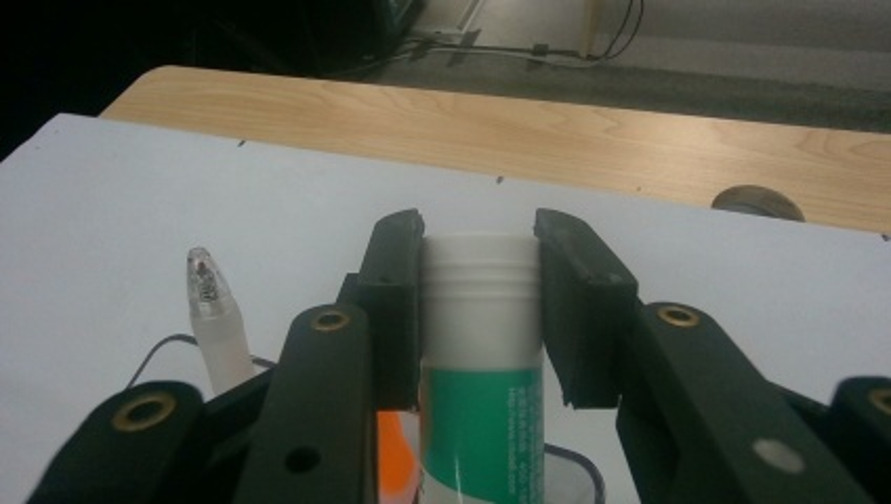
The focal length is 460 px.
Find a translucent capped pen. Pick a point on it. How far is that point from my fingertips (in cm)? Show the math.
Where the fingertips would meet: pixel (481, 278), depth ~ 11.2 cm
Translucent capped pen: pixel (215, 316), depth ~ 10.7 cm
Forward = object depth - fingertip depth = 10.7 - 11.2 = -0.5 cm
Right of the fingertips ~ -6.3 cm
Down from the fingertips ~ 0.9 cm
Straight-line distance = sqrt(forward**2 + right**2 + down**2) = sqrt((-0.5)**2 + (-6.3)**2 + 0.9**2) = 6.4 cm
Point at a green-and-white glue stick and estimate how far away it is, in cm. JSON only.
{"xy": [482, 404], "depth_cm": 8.6}
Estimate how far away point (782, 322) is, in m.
0.213
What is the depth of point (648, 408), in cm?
6.9
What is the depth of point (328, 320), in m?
0.072
